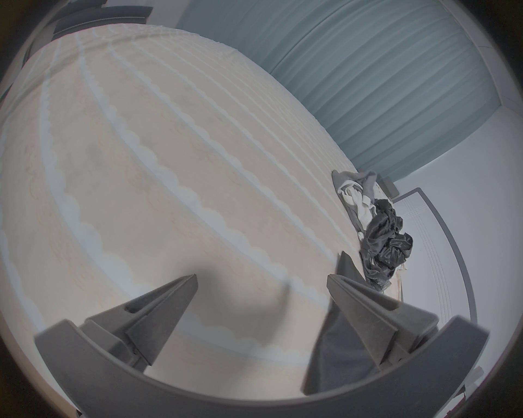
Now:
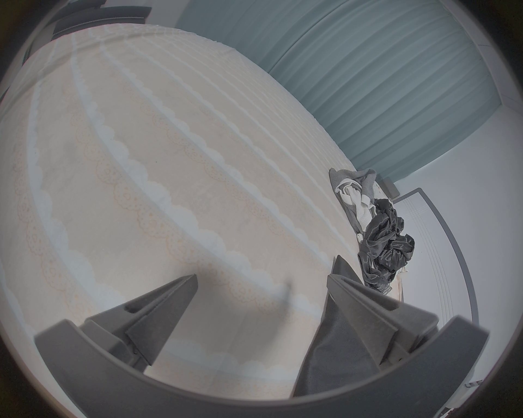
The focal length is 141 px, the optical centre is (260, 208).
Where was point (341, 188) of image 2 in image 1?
[343, 189]
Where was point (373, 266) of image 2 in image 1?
[374, 263]
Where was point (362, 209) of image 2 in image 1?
[363, 209]
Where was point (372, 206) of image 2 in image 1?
[372, 207]
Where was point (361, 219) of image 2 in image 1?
[362, 218]
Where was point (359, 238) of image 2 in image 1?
[360, 236]
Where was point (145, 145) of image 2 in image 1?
[171, 151]
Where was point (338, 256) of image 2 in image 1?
[342, 252]
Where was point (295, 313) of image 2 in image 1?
[307, 302]
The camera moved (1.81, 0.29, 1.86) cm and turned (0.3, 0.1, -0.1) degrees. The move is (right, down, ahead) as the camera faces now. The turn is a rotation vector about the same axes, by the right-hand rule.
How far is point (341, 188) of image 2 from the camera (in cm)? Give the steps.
Same point in image 1: (343, 189)
Lens distortion: too large to triangulate
Depth by eye ≈ 33.6 cm
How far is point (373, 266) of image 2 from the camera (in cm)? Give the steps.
Same point in image 1: (374, 263)
Lens distortion: too large to triangulate
Depth by eye ≈ 34.3 cm
